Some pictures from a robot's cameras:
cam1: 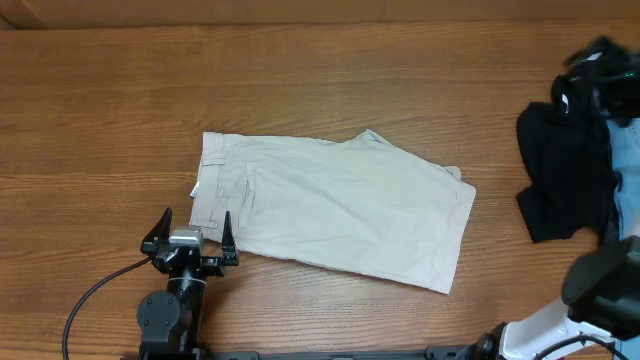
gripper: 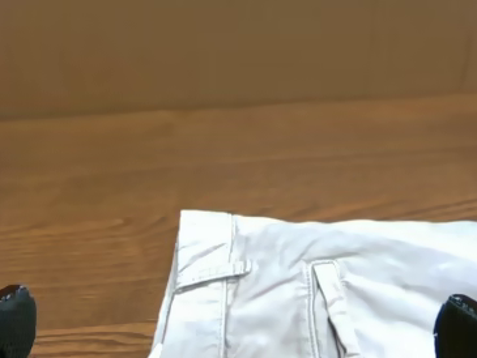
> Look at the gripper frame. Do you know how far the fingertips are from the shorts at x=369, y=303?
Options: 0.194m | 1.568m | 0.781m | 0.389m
0.194m
